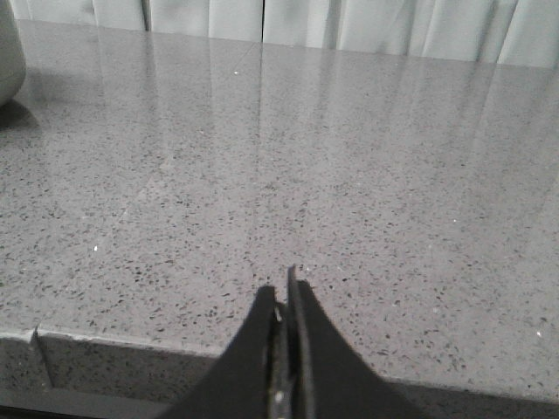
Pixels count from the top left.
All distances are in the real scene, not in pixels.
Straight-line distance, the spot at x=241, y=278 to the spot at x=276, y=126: 21.7 centimetres.
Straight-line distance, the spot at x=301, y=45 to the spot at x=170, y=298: 61.1 centimetres.
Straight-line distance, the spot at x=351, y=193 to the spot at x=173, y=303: 15.5 centimetres.
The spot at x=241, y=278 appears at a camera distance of 22.3 centimetres.
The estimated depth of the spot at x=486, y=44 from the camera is 70.1 centimetres.
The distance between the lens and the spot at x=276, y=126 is 40.8 centimetres.
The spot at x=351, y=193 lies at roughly 30.7 centimetres from the camera.
